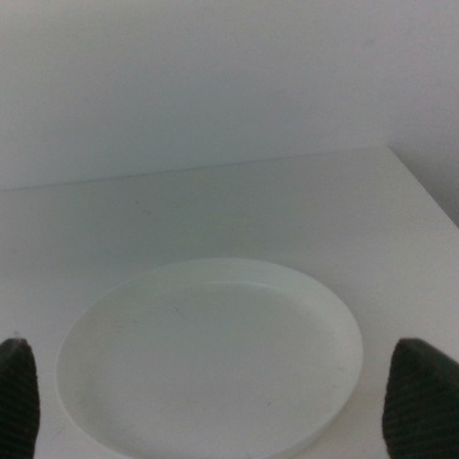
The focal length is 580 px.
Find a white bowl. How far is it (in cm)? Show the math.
Position in the image: (211, 355)
Endpoints: (59, 358), (362, 358)
Span in the image = 362 - 59 = 303 px
True span ≈ 18.1 cm
Distance = focal length × true span / span in the image = 580 × 18.1 / 303 = 34.6 cm
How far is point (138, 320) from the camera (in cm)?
40.2
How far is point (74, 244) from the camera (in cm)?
52.6
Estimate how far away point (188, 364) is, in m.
0.362
